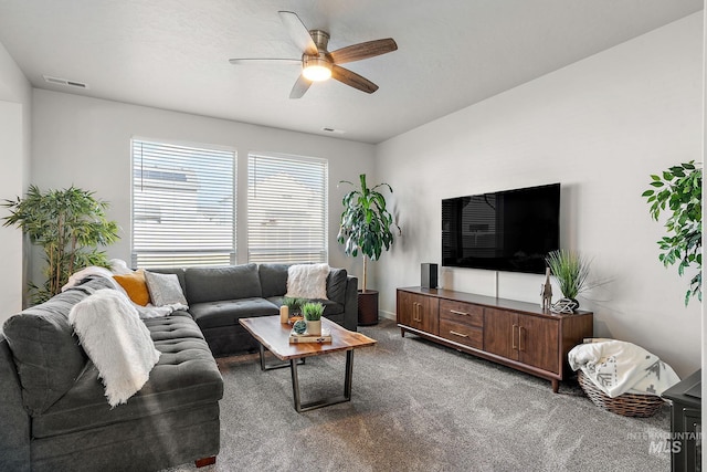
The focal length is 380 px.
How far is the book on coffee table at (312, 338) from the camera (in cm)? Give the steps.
Edges: (288, 338), (331, 335)
Physical span ≈ 30.2 cm
Apparent span = √((331 - 288)² + (338 - 335)²) = 43 px
Depth = focal length × physical span / apparent span = 380 × 30.2 / 43 = 266.9 cm
